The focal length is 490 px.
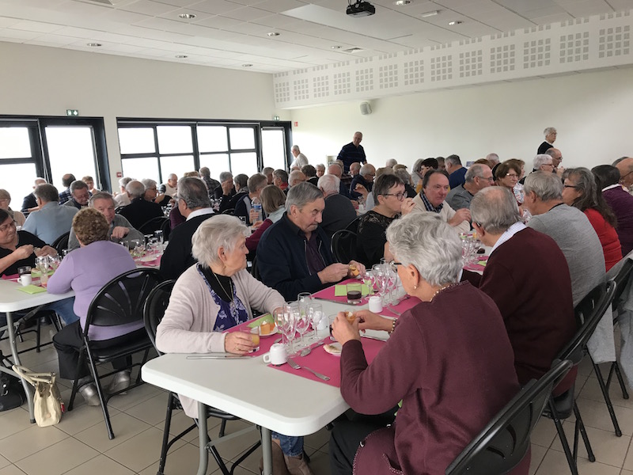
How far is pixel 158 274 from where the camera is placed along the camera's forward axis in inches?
118

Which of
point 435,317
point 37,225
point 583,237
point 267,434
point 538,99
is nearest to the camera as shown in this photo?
point 435,317

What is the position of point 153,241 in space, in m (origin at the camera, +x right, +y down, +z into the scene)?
(-1.50, 0.03, 4.52)

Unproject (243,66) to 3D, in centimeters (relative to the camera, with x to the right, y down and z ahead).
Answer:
(-167, -391, 1123)

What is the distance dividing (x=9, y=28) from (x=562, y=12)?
327 inches

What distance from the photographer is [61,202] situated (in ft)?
27.0

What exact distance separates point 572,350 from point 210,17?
6.64m

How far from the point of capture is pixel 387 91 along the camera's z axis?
10.8 meters

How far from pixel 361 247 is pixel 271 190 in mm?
1221

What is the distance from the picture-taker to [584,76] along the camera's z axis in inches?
353

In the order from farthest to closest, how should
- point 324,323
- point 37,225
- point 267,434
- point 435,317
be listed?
point 37,225, point 324,323, point 267,434, point 435,317

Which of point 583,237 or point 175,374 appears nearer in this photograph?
point 175,374

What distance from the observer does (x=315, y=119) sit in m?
13.1

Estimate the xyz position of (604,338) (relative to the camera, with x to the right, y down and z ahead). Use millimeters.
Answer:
(1490, 523, 2545)

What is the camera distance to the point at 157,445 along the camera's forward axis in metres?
2.84

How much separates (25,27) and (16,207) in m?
3.11

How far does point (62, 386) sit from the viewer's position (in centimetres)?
361

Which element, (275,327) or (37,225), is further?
(37,225)

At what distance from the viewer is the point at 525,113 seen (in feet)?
31.9

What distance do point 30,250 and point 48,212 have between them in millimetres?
1546

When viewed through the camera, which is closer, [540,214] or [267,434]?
[267,434]

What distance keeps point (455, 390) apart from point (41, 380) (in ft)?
8.90

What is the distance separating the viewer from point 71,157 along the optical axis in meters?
9.20
